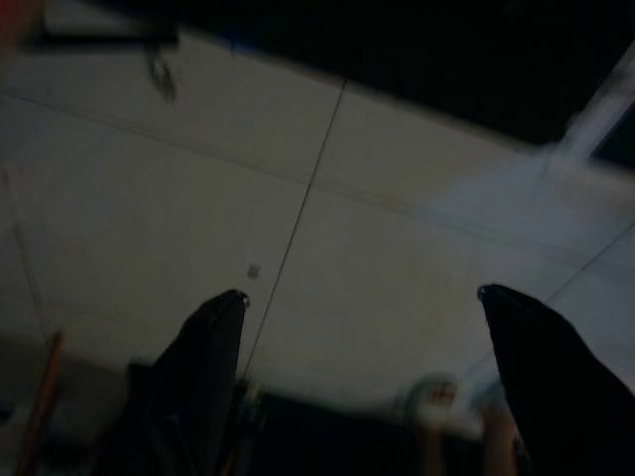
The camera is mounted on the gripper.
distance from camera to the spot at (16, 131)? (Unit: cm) I'd estimate 82.8 cm.
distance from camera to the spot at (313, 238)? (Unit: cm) I'd estimate 93.5 cm.
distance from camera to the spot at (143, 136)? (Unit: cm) I'd estimate 82.2 cm.
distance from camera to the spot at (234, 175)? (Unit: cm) I'd estimate 86.0 cm.
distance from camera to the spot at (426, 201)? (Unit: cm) I'd estimate 85.2 cm.
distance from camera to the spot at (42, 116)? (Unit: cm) I'd estimate 81.2 cm.
